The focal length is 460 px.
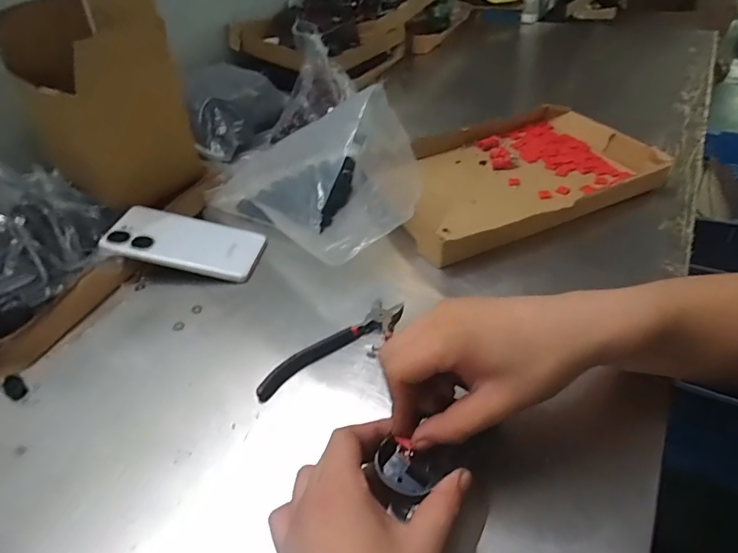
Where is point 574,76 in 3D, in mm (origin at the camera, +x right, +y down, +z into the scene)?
(541, -528, 1203)

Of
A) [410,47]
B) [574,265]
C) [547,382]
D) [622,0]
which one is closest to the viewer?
[547,382]

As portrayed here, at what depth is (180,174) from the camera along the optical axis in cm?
62.2

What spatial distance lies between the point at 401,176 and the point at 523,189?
0.518 feet

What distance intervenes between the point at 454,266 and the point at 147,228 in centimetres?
34.1

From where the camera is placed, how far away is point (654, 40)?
112.5 cm

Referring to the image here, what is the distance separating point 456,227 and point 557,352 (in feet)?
0.907

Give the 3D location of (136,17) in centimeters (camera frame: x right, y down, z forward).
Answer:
(-25.5, -28.4, 49.9)

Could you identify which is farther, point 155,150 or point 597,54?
point 597,54

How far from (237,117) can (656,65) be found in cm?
107.9

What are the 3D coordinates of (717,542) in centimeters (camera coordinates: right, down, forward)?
(37.5, 28.6, 49.1)

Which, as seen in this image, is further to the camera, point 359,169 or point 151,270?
point 359,169

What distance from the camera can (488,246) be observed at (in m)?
0.471

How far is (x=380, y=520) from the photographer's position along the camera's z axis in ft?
0.776

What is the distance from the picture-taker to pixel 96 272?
471 millimetres

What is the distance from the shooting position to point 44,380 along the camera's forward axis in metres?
0.413

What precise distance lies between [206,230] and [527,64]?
1026 mm

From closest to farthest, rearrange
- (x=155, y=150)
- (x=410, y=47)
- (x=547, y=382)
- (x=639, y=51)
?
(x=547, y=382), (x=155, y=150), (x=410, y=47), (x=639, y=51)

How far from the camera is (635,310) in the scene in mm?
287

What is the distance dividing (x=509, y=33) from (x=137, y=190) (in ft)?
3.211

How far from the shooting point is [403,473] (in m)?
0.294

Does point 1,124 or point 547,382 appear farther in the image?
point 1,124

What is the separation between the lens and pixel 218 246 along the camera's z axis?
0.510 m
